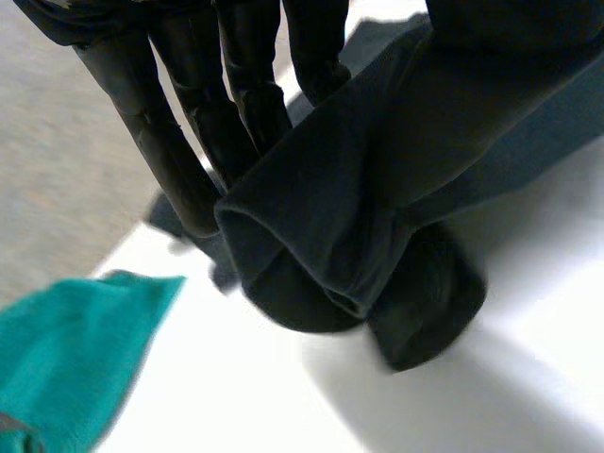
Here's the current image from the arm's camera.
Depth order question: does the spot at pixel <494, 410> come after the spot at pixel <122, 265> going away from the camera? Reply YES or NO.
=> NO
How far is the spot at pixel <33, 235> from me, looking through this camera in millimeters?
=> The depth at the spot at pixel <33, 235> is 641 mm.
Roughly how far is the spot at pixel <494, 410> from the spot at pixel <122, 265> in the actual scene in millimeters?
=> A straight line from the spot at pixel <494, 410> to the spot at pixel <122, 265> would be 575 mm long.
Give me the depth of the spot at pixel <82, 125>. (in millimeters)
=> The spot at pixel <82, 125> lies at roughly 638 mm from the camera.
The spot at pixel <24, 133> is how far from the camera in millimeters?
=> In camera coordinates, the spot at pixel <24, 133> has a depth of 600 mm.
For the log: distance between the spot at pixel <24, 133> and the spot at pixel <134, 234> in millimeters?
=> The Euclidean distance from the spot at pixel <24, 133> to the spot at pixel <134, 234> measures 239 mm.
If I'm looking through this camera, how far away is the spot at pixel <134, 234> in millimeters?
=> The spot at pixel <134, 234> lies at roughly 708 mm from the camera.
